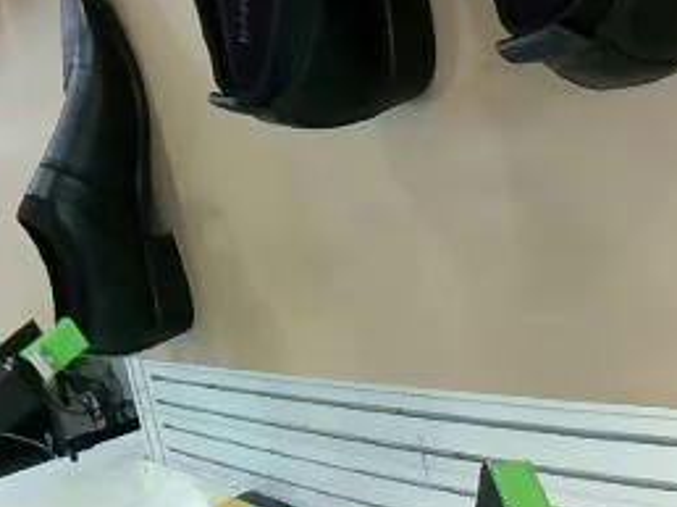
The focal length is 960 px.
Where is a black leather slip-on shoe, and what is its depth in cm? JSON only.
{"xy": [87, 208], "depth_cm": 65.2}
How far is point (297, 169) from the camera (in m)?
0.544
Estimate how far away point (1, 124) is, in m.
0.949
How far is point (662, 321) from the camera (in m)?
0.354
